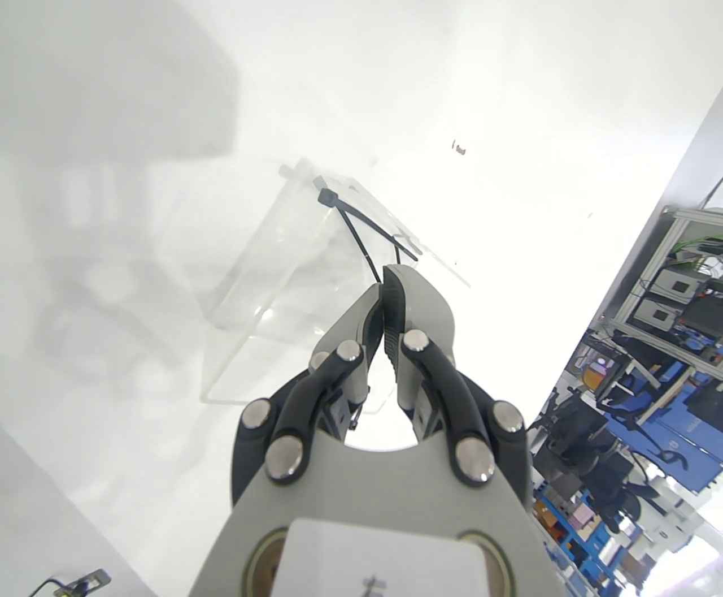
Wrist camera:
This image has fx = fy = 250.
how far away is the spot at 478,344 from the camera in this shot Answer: 26.1 cm or so.
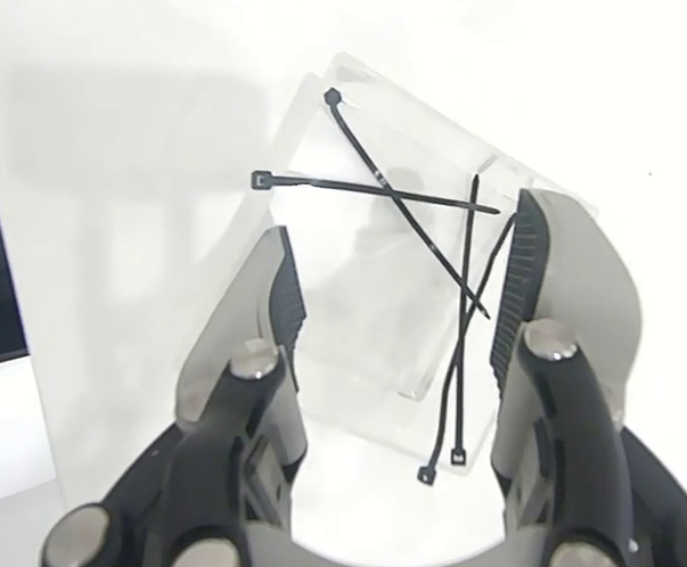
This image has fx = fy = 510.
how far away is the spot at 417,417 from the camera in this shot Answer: 20.0 cm or so.
